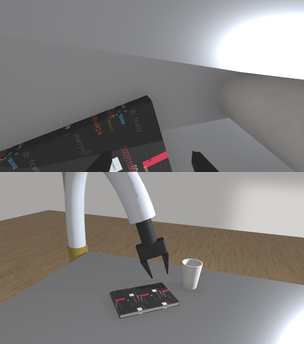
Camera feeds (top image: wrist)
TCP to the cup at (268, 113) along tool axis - 17 mm
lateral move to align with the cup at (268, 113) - right 77 mm
